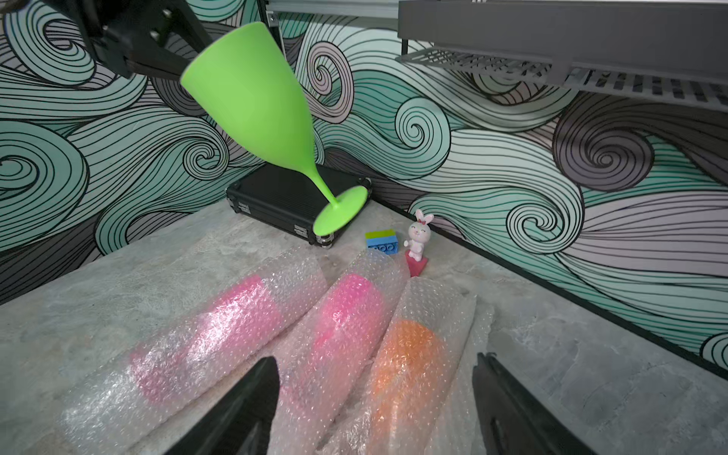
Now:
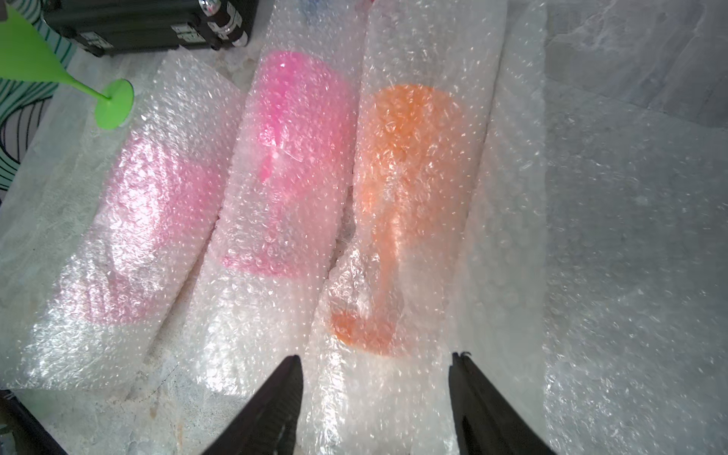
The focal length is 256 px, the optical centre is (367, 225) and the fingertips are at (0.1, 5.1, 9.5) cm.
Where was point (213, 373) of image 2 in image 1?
out of view
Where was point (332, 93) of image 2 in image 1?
[378, 307]
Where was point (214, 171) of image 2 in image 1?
[284, 316]
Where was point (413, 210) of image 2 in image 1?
[408, 399]
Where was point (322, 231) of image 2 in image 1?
[340, 390]
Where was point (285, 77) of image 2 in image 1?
[358, 290]
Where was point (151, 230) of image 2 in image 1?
[227, 337]
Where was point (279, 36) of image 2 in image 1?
[361, 269]
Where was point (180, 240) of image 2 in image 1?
[236, 352]
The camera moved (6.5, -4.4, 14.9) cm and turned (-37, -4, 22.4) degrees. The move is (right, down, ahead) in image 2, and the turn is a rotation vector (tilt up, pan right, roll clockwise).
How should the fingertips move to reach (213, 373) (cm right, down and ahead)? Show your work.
Same point in image 1: out of view, so can't triangulate
Estimated depth: about 18.6 cm
Right of the camera: about -11.3 cm
Down from the camera: about 10.1 cm
From the fingertips = (right, down, depth) - fingertips = (-11.3, 10.1, 18.6) - (0.1, 5.1, 9.5) = (-11.4, 5.0, 9.1) cm
Would closing now pinch that exact spot? no
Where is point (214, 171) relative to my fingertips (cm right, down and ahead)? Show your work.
Same point in image 1: (284, 316)
Lens distortion: small
Without the rotation = (284, 316) rotated by (37, 4, -22.4) degrees = (313, 169)
Disparity in x = 313 - 214 = 99 px
Pixels from centre = 313 - 367 = -54 px
Depth = (focal length * move right - pixels from centre * move ahead) / disparity = (256 * 6.5 - (-54) * 14.9) / 99 = (1664 - (-804.6)) / 99 = 2468.6 / 99 = 24.9 cm
Right of the camera: about -15.1 cm
Down from the camera: about -4.9 cm
From the fingertips = (right, down, depth) - fingertips = (-15.1, -4.9, 24.9) - (0.1, 5.1, 9.5) = (-15.2, -10.0, 15.4) cm
Would closing now pinch that exact spot? no
